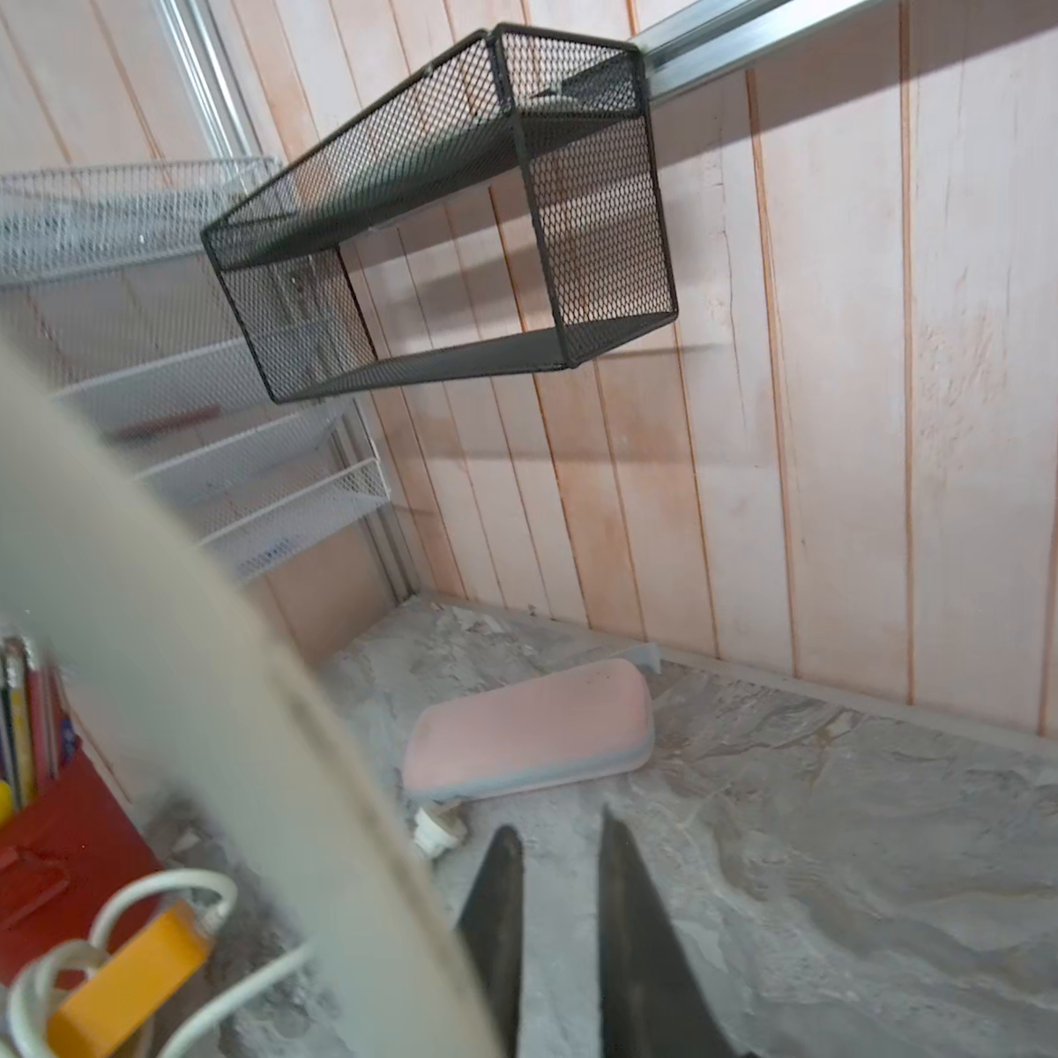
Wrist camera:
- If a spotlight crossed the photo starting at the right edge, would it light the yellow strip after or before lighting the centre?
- after
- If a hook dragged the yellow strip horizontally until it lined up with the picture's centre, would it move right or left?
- right
